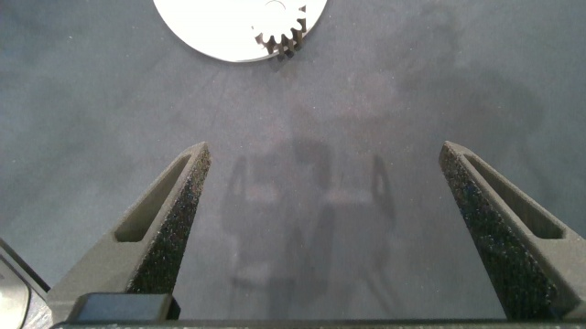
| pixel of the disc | (220, 26) |
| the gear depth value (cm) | 18.9 |
